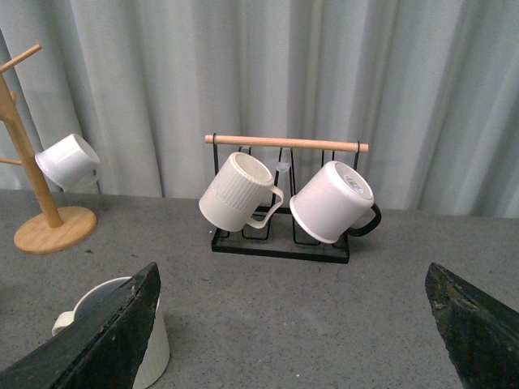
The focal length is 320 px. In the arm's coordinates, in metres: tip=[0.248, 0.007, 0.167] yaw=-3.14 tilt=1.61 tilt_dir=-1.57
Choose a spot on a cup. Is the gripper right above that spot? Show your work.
Cup: at (244, 180)
Going straight down, the gripper lands: below the image
Error right in the image: about -0.034 m
Error up in the image: about 0.327 m
Image right, in the arm's axes = (cos(yaw), sin(yaw)) = (cos(-3.14), sin(-3.14)) = (-1.000, -0.002)
Image up, in the arm's axes = (-sin(yaw), cos(yaw)) = (0.002, -1.000)
Move = error right * image right + error up * image up = -0.034 * (-1.000, -0.002) + 0.327 * (0.002, -1.000) = (0.035, -0.327) m
Goal = tip + move = (0.248, 0.007) + (0.035, -0.327) = (0.283, -0.320) m
Distance to move = sqrt(0.035^2 + (-0.327)^2) = 0.329 m
Lined up (within 0.02 m)? 0.329 >= 0.02, so no
